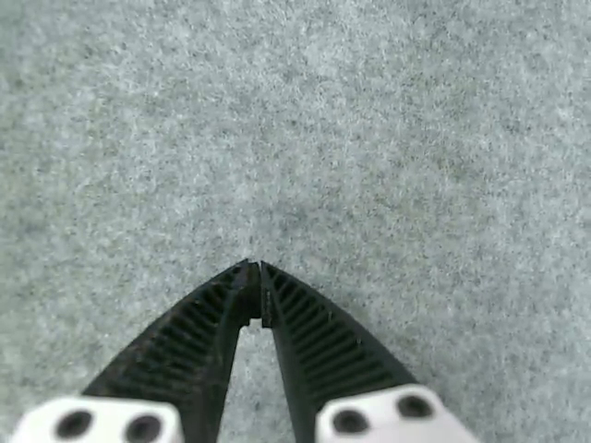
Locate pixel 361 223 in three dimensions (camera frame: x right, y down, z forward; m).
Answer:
(0.027, 0.003, 0.161)

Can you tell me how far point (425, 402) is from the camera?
0.08 metres

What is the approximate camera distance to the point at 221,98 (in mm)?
152

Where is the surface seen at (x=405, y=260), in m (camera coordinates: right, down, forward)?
(0.045, 0.017, 0.164)

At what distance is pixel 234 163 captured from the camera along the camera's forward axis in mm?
152

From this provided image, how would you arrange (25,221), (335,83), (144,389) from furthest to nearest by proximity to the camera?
1. (335,83)
2. (25,221)
3. (144,389)

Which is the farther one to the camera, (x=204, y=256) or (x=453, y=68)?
(x=453, y=68)

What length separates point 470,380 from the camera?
0.17 metres

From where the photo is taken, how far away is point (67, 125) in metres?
0.14

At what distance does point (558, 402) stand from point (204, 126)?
0.18 m

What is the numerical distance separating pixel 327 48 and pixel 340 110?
0.02 meters

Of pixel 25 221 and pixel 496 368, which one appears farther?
pixel 496 368

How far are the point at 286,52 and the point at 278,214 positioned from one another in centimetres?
6.1

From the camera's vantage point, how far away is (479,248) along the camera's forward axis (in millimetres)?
172

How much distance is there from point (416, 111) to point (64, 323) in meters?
0.15

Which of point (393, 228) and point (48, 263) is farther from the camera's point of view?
point (393, 228)

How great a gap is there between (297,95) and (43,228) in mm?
99

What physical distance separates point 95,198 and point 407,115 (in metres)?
0.12

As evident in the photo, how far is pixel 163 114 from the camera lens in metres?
0.15

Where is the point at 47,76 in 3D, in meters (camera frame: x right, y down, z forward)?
(-0.081, -0.047, 0.140)

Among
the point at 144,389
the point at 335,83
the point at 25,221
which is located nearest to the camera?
the point at 144,389

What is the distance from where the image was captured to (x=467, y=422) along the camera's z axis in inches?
6.56

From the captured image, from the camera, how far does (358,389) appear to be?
0.08m
